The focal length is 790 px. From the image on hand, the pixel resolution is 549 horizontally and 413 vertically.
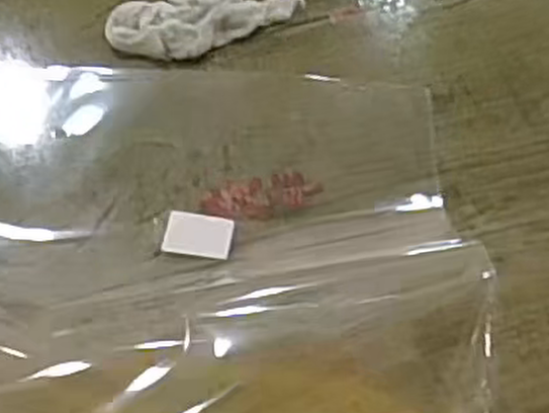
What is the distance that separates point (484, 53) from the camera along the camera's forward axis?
56.4 centimetres

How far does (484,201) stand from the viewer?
19.87 inches

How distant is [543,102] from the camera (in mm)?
548

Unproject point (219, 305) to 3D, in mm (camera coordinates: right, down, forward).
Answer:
(-31, 56, 446)

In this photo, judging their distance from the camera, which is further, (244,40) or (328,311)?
(244,40)

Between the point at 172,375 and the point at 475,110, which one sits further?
the point at 475,110

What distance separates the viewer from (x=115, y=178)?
488mm

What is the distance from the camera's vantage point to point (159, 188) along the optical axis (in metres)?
0.487

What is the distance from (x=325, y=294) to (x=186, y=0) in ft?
0.751

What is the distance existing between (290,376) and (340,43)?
242 millimetres

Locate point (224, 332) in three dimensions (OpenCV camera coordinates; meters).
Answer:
(-0.028, 0.070, 0.440)

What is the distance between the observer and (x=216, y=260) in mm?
460

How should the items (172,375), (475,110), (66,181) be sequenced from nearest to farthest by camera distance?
(172,375), (66,181), (475,110)

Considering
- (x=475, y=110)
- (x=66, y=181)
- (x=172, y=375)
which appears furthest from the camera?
(x=475, y=110)

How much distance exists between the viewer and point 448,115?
534 mm

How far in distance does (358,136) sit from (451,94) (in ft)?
0.242

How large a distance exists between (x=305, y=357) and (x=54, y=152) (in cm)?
20.2

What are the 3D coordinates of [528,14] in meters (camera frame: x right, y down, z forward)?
(0.184, -0.140, 0.587)

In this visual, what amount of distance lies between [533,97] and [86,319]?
333 mm

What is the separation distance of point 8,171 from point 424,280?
0.847 ft

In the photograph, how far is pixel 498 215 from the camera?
1.645ft

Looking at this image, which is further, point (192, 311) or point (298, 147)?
point (298, 147)

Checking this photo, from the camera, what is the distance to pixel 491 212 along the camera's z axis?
0.502 metres
